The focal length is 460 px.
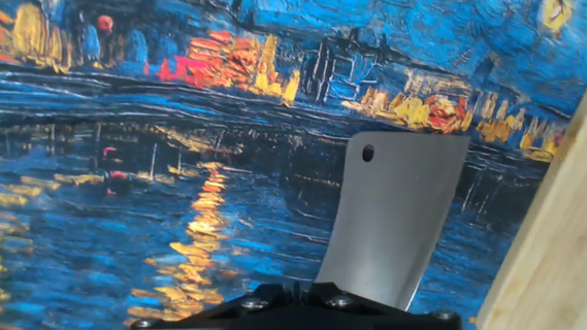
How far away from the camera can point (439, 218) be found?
0.339 m

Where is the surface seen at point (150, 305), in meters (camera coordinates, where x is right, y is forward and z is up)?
(-0.103, 0.342, -0.102)

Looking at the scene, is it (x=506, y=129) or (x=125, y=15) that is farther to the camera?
(x=506, y=129)

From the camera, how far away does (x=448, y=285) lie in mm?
367

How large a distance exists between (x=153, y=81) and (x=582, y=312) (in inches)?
14.69

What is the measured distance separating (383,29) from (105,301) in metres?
0.263

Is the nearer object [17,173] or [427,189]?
[17,173]

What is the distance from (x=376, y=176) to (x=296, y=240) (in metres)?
0.073

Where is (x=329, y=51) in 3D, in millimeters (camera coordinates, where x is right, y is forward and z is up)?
(22, 281, 69)

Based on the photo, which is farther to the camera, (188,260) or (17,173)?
(188,260)

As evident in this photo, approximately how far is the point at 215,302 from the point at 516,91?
25.7 cm

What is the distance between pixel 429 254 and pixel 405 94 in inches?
5.11

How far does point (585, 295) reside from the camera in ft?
1.206

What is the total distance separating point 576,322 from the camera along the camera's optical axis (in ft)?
1.245

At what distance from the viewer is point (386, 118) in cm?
30.3

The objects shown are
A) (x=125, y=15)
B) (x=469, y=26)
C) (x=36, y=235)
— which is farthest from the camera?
(x=36, y=235)

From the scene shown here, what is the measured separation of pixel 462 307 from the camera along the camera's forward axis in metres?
0.377

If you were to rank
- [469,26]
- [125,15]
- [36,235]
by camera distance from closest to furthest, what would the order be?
[125,15], [469,26], [36,235]

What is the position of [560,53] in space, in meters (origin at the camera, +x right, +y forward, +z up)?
(0.172, 0.296, 0.072)

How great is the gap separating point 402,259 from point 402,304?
0.142 ft

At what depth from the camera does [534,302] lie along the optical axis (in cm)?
36.4

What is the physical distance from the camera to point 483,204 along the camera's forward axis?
1.112 ft

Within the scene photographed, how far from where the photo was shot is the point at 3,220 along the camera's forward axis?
11.82 inches
